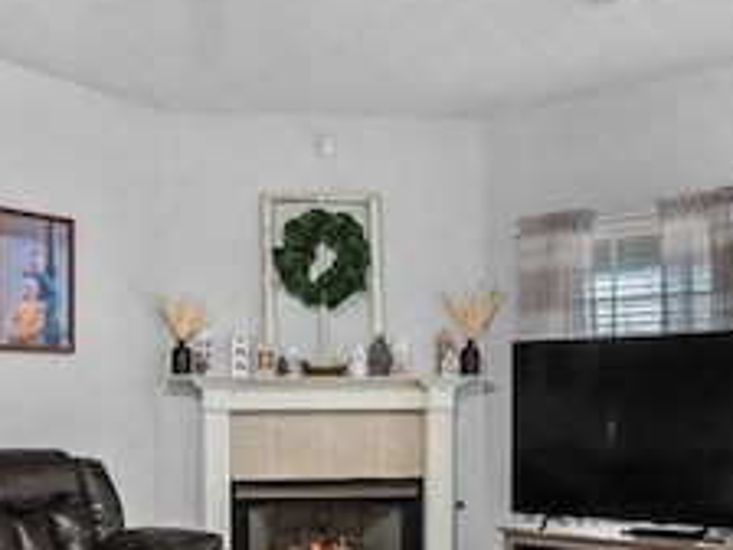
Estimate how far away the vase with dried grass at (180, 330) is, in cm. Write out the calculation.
Edge pixels: (179, 295), (194, 375)
Real size: about 40.9 cm
Size in pixels = sqrt((194 - 179)^2 + (375 - 295)^2) = 81 px
Focal length: about 1020 px
Distance from the camera = focal length * real size / size in pixels = 1020 * 40.9 / 81 = 515.0 cm
